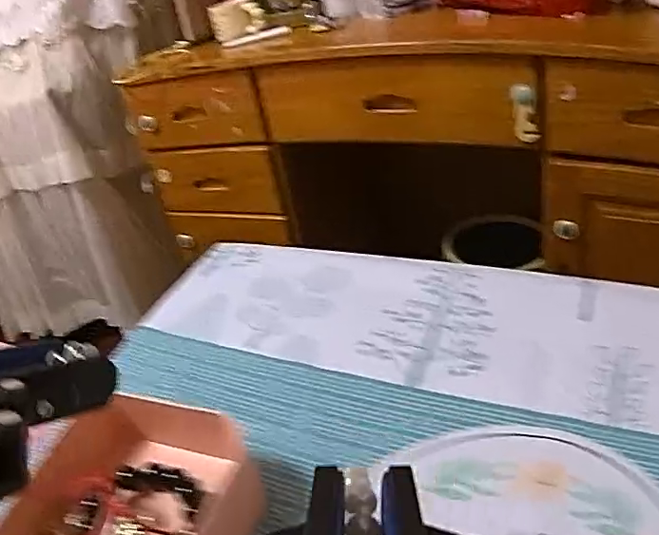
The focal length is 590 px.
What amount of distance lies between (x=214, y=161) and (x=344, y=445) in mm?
913

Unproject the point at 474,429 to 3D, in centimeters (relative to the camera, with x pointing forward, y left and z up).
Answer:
(31.9, -8.3, -9.2)

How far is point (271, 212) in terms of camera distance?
3.831 ft

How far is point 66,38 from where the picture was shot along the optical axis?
1.16 metres

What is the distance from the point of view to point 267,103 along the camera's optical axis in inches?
40.36

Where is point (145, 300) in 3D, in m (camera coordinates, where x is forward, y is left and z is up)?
(1.394, 0.455, -0.076)

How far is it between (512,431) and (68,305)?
148.9cm

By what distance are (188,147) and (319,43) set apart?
36.4 centimetres

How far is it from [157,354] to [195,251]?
0.92 metres

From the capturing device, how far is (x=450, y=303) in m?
0.42

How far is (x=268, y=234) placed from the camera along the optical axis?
1205 mm

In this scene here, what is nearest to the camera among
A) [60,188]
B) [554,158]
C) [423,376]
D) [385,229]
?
[423,376]

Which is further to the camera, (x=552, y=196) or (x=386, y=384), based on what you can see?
(x=552, y=196)

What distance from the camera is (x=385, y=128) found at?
0.95 metres

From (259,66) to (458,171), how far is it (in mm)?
555

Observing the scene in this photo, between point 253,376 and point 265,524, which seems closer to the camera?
point 265,524

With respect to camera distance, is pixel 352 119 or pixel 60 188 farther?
pixel 60 188

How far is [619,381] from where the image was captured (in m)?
0.32

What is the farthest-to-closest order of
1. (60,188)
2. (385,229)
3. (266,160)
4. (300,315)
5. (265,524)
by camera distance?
(385,229) > (60,188) > (266,160) > (300,315) > (265,524)

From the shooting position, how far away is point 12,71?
3.954 ft

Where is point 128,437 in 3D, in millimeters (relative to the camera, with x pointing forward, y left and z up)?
(357, 134, -109)

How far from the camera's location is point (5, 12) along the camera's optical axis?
4.014 ft

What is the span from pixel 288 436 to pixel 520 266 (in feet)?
3.02
